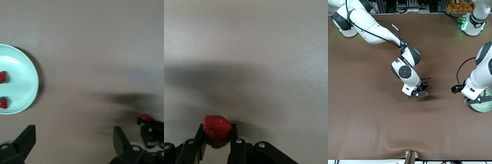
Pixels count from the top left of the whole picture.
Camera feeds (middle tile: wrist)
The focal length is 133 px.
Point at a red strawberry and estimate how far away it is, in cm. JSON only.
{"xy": [216, 128], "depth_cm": 13.2}
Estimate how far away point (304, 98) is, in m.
0.137
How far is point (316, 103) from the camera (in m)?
0.135
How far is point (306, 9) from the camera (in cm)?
13.0
